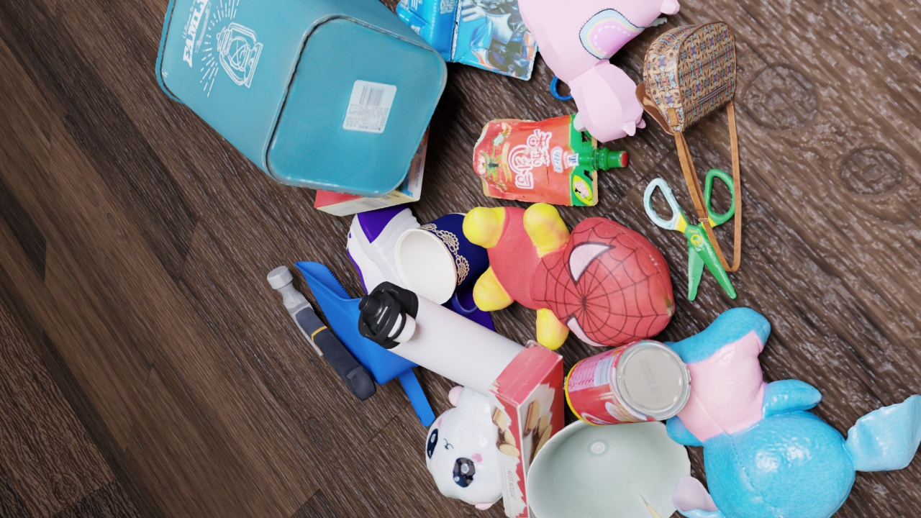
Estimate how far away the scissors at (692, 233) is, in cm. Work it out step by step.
Opposite edges: (653, 179), (735, 298)
Real size across the line of sight: about 12.8 cm
Size in the image = sqrt((735 - 653)^2 + (298 - 179)^2) = 145 px
Focal length: about 660 px
Depth = focal length * real size / size in the image = 660 * 12.8 / 145 = 58.3 cm
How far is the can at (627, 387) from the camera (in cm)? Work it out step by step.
Opposite edges: (564, 388), (690, 379)
Real size across the line of sight: about 11.2 cm
Size in the image = sqrt((690 - 564)^2 + (388 - 379)^2) = 126 px
Depth = focal length * real size / size in the image = 660 * 11.2 / 126 = 58.7 cm
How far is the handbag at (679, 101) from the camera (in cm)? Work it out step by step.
Opposite edges: (715, 21), (726, 271)
Real size across the line of sight: about 19.5 cm
Size in the image = sqrt((726 - 715)^2 + (271 - 21)^2) = 250 px
Depth = focal length * real size / size in the image = 660 * 19.5 / 250 = 51.5 cm
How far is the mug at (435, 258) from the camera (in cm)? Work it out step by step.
Opposite edges: (405, 287), (475, 244)
Real size across the line of sight: about 9.1 cm
Size in the image = sqrt((475 - 405)^2 + (287 - 244)^2) = 82 px
Depth = focal length * real size / size in the image = 660 * 9.1 / 82 = 73.2 cm
